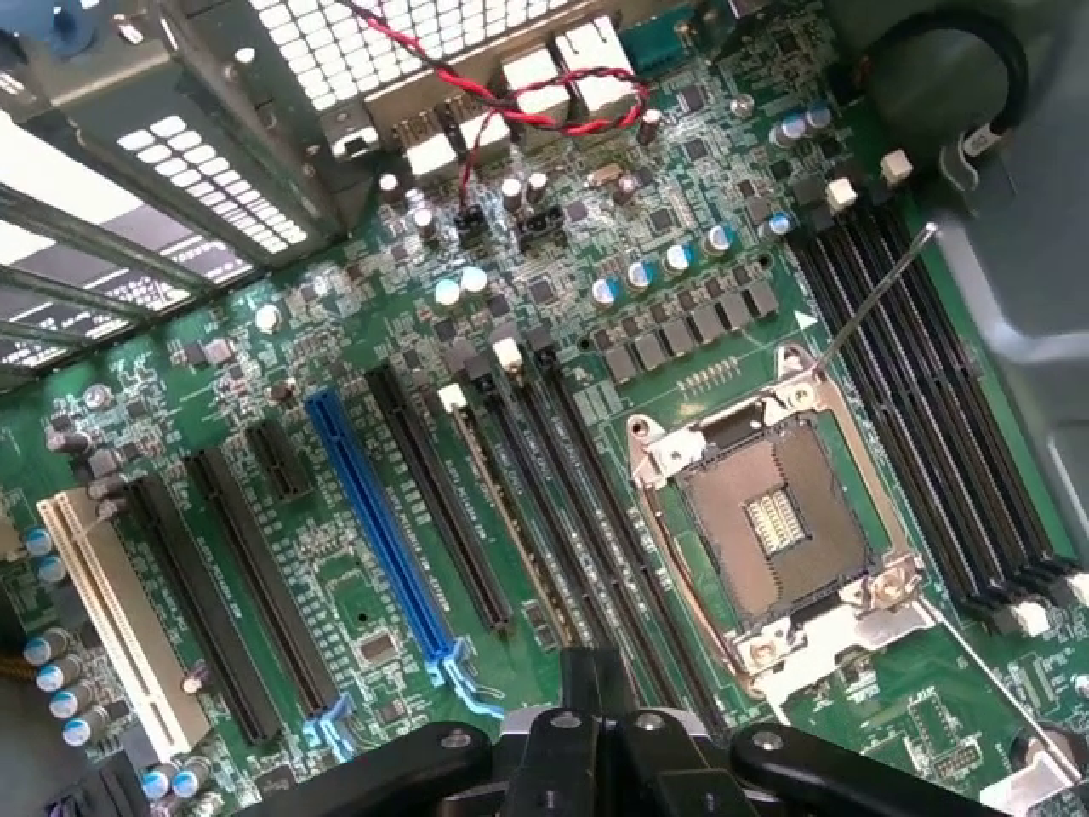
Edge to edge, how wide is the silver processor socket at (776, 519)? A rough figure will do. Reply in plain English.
Width-wise, the silver processor socket at (776, 519) comes in at 8 cm.
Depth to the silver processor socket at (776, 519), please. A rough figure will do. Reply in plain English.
The silver processor socket at (776, 519) lies at roughly 22 cm from the camera.
